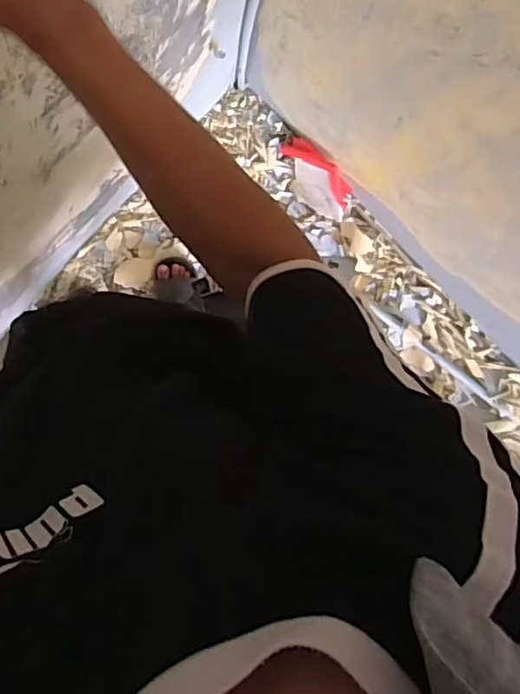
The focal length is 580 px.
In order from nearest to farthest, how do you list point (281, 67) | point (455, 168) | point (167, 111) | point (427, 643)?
point (427, 643) < point (167, 111) < point (455, 168) < point (281, 67)

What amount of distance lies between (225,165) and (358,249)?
1.073m

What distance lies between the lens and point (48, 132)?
25.70 inches

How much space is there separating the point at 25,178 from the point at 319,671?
694mm

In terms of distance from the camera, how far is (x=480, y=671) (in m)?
0.210

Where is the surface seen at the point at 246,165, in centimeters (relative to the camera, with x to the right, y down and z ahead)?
(-3.8, -45.6, 140.3)

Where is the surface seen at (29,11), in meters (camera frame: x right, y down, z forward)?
(-0.140, -0.205, 0.316)

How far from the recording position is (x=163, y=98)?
393mm

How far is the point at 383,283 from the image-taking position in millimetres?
1490

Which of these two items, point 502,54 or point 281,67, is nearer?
point 502,54

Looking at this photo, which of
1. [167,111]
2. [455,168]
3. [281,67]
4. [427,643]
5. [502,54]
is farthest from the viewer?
[281,67]

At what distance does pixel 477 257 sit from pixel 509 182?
32.4cm

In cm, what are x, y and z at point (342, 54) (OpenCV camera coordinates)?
(12.1, -44.5, 85.9)

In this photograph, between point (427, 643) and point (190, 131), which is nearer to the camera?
point (427, 643)

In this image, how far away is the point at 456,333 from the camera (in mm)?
1501

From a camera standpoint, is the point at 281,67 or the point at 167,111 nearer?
the point at 167,111

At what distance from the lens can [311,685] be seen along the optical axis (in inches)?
8.03

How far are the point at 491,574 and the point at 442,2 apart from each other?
586 millimetres

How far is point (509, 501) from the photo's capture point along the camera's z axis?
0.262m

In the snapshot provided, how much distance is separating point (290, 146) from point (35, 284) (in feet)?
2.216

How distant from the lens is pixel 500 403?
1.546m

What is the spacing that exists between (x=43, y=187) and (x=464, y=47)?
57.3cm

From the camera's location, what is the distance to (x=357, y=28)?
2.509 feet
